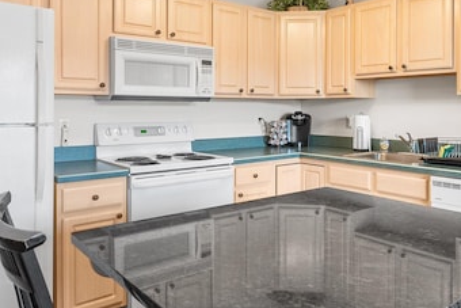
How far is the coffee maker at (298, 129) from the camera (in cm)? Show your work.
Endpoints: (299, 110), (299, 147)
True size ≈ 35.5 cm
Size in pixels = 147 − 110 = 37 px
Focal length ≈ 420 px
Depth = focal length × true size ÷ size in pixels = 420 × 35.5 ÷ 37 = 403.0 cm
